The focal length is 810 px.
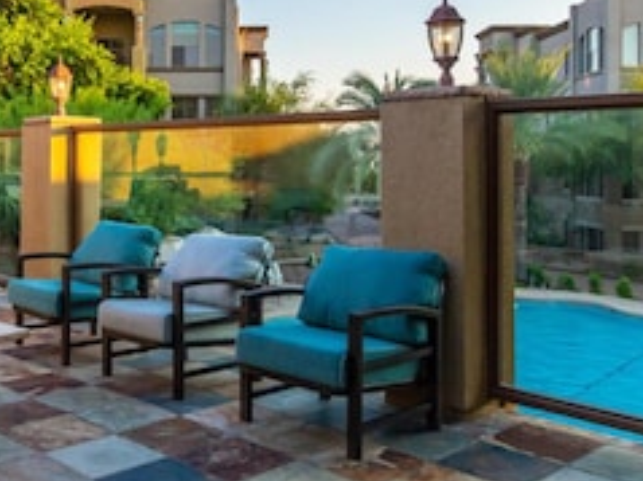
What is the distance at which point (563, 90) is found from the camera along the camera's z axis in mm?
23719

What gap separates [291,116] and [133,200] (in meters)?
1.90

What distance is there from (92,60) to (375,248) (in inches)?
610

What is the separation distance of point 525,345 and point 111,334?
7.12 feet

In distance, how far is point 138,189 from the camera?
6.45 meters

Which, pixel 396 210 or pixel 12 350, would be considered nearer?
pixel 396 210

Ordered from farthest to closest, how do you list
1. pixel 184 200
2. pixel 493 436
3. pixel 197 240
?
pixel 184 200 → pixel 197 240 → pixel 493 436

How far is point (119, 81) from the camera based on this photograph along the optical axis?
19.0 meters

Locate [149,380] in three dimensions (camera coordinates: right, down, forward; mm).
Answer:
(-968, 757, 4468)

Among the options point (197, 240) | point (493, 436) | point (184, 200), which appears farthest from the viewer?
point (184, 200)

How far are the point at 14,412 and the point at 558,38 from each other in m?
28.9

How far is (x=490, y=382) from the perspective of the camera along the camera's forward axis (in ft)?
13.5

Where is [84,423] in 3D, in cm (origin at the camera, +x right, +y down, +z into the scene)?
(-110, 83, 371)

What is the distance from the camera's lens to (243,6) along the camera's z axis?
28769 millimetres

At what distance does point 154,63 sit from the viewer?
23679 mm

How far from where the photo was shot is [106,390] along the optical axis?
4234mm

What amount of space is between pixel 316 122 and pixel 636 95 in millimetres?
2085

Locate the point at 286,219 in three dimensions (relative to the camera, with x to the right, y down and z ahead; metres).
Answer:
(-0.26, -0.17, 5.54)

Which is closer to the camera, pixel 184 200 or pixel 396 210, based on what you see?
pixel 396 210

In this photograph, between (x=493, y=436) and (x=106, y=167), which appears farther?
(x=106, y=167)

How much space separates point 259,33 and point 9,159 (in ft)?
84.1

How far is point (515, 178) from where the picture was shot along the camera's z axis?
13.4 ft

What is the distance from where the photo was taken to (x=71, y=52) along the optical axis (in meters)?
17.2
